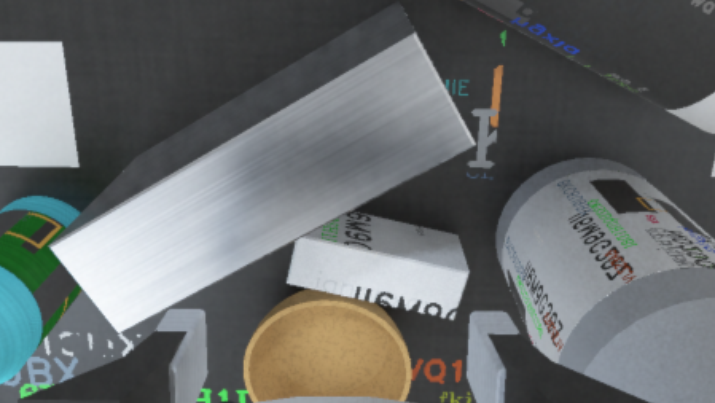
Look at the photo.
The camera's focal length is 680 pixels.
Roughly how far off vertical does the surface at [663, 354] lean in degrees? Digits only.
35

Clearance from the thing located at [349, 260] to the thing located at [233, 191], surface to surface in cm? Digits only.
1.6

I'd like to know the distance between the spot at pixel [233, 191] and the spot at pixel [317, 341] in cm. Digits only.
13.0

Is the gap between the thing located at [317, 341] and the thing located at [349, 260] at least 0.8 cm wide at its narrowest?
nope

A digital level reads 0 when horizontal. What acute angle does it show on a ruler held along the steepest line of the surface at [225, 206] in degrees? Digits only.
0

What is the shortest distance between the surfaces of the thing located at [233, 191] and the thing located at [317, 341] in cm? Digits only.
4.3

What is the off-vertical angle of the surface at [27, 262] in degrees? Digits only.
0

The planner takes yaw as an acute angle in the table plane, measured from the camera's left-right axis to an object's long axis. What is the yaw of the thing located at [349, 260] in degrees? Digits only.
13

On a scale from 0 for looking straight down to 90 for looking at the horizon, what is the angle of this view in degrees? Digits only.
22

